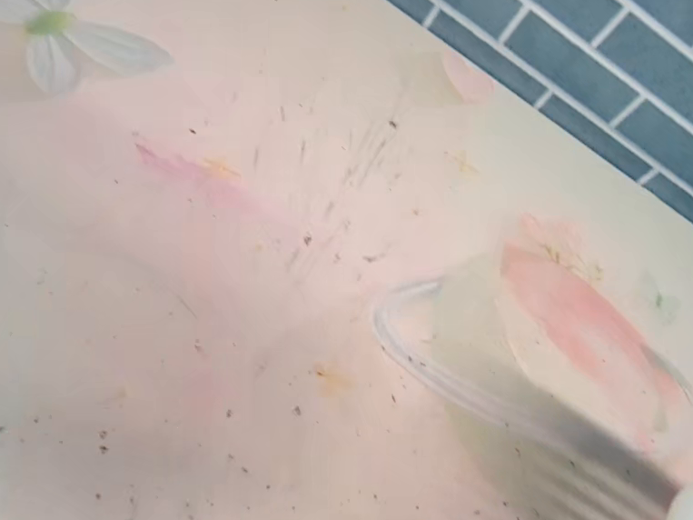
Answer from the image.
Am I right that the surface at (139, 220) is closer to the camera than the surface at (14, 519), or not?
A) No
B) Yes
Answer: A) No
Am I right that the surface at (428, 197) is closer to the camera than the surface at (113, 72), or not?
A) No
B) Yes
Answer: A) No
Am I right that the surface at (455, 429) is closer to the camera than the surface at (601, 384), or not?
A) No
B) Yes
Answer: B) Yes
How far is the surface at (90, 208) from where the picture was taken?
A) 22.2 cm
B) 31.4 cm
C) 44.4 cm
Answer: B) 31.4 cm
